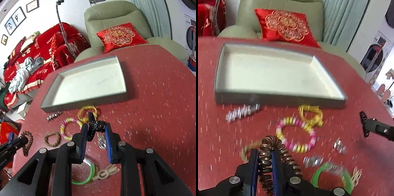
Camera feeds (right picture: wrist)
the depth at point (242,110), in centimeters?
I'd estimate 22.6 cm.
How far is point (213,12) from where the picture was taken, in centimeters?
Somewhere near 63.8 cm.
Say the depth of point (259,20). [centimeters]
It's about 88.9 cm away.
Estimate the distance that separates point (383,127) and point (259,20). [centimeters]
99.9 cm
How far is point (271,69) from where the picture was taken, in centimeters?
36.2 cm.
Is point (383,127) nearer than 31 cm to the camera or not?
yes
